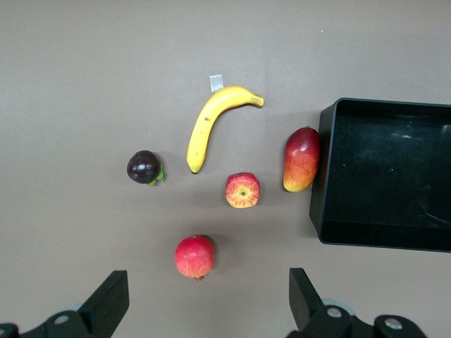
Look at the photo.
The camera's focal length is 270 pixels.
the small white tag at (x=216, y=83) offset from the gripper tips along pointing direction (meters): 0.372
